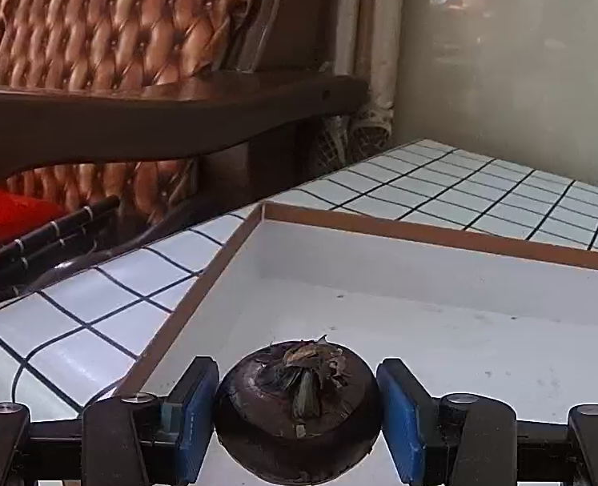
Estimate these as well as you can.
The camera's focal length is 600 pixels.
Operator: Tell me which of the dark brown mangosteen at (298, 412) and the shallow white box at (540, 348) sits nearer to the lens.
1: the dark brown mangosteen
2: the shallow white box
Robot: 1: the dark brown mangosteen
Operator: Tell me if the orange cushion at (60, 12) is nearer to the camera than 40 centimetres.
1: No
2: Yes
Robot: 1: No
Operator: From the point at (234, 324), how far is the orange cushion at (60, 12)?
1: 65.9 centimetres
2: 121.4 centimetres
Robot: 1: 65.9 centimetres
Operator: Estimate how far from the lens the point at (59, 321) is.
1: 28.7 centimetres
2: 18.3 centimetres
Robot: 1: 28.7 centimetres
